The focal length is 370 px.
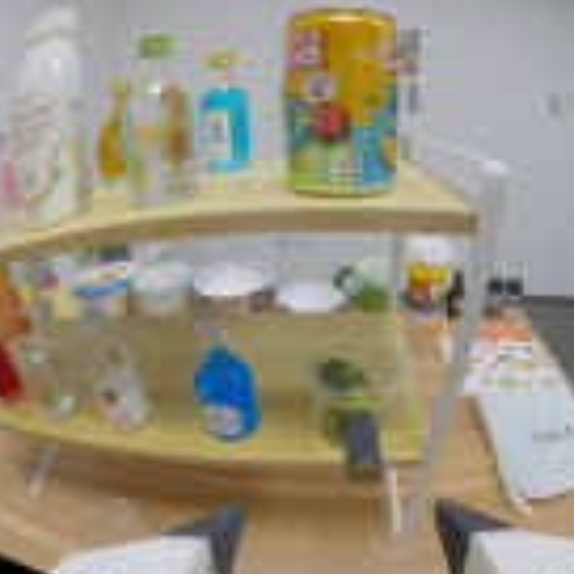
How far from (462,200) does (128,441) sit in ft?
0.924

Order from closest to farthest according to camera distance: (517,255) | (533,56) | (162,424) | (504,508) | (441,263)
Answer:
(162,424) → (504,508) → (441,263) → (533,56) → (517,255)

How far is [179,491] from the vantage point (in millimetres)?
372

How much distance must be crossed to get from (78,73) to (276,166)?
0.166 m

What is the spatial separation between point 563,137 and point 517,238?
0.747 metres

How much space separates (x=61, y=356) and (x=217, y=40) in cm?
187.6

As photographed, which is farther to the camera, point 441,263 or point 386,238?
point 386,238

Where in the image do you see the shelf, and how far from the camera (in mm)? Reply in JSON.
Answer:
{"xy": [238, 221], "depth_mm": 159}

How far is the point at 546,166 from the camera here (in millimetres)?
1701

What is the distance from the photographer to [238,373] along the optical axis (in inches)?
9.21

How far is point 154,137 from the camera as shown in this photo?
165mm

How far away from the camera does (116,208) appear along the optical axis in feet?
0.649

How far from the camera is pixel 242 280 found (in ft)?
2.295

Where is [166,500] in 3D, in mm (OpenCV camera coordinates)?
(-148, 240, 361)

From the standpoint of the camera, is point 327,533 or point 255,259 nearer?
point 327,533

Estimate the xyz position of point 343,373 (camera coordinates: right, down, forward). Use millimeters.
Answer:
(38, 58, 239)

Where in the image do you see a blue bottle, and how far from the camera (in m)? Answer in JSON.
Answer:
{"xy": [225, 394], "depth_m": 0.230}

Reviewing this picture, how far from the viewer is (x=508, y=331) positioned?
2.009 feet

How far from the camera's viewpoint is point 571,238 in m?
1.871
